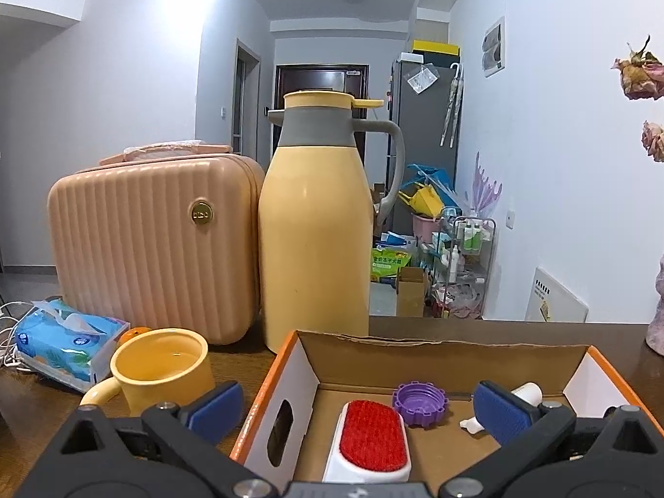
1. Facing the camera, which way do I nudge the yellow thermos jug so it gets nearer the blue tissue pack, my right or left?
Right
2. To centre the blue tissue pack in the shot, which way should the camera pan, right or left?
Left
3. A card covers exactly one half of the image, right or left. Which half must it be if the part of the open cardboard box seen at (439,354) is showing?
Left
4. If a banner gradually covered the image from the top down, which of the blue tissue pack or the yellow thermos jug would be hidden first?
The yellow thermos jug
